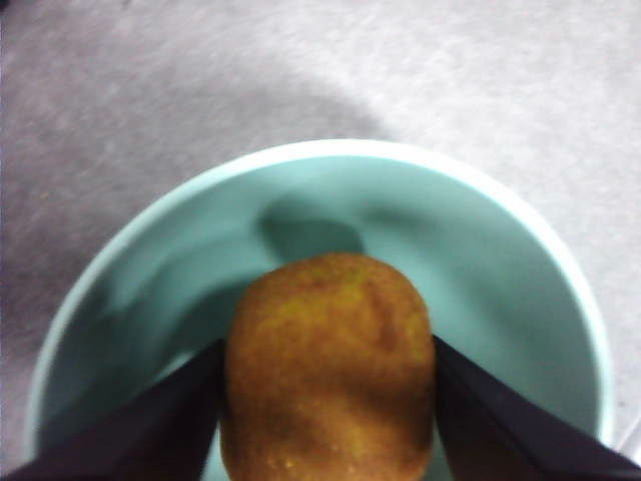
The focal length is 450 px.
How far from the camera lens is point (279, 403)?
88 mm

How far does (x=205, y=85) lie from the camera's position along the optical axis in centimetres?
13.7

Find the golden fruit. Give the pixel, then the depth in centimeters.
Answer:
[330,366], 8.8 centimeters

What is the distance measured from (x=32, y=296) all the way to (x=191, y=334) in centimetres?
4.8

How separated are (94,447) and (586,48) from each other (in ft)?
0.59

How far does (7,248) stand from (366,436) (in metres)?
0.12

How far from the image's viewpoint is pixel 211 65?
0.14 metres

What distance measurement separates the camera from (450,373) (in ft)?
0.33

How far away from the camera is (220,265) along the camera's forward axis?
130 mm

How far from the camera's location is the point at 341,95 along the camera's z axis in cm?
14.4

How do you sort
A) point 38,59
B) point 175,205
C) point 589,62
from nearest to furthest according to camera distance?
point 175,205
point 38,59
point 589,62

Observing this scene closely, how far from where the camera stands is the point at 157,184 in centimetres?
13.8

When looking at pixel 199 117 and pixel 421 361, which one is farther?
pixel 199 117

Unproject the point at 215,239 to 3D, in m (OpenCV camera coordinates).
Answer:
(-0.029, 0.000, 0.117)

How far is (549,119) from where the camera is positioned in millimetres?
155

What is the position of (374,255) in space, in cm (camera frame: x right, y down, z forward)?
(1.5, 0.4, 14.3)

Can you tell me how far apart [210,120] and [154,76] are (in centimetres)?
2.0

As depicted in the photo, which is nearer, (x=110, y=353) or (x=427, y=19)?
(x=110, y=353)
